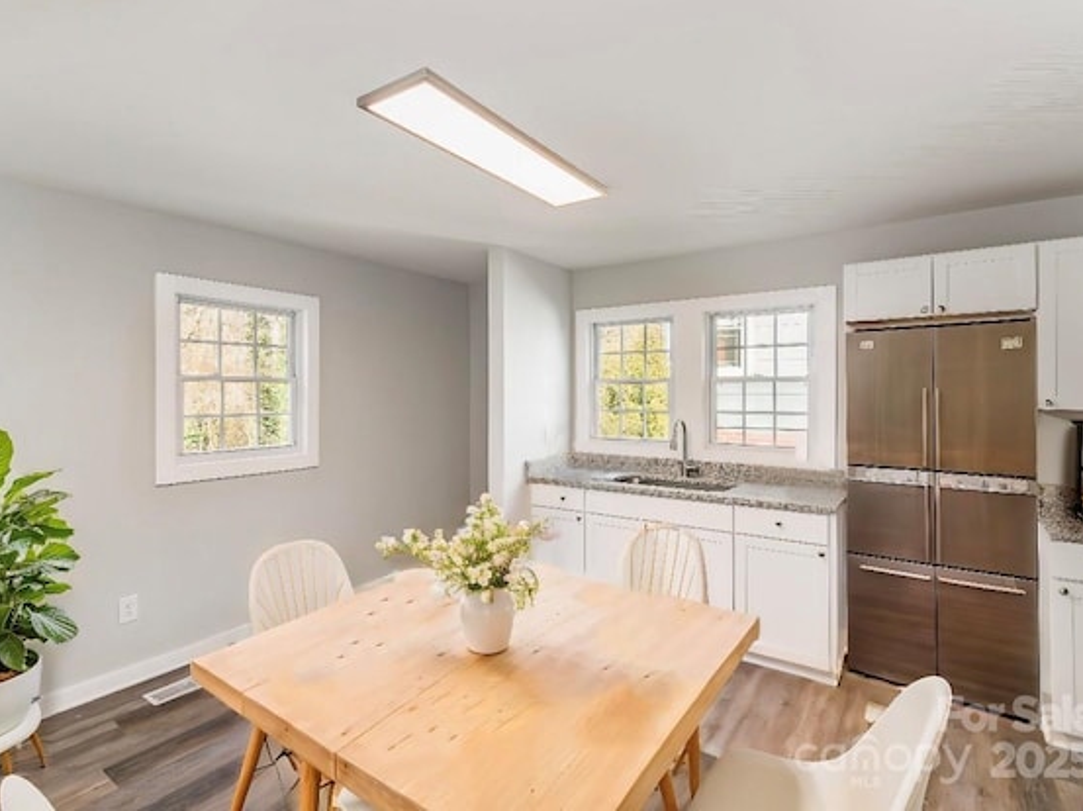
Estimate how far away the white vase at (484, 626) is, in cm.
165.9
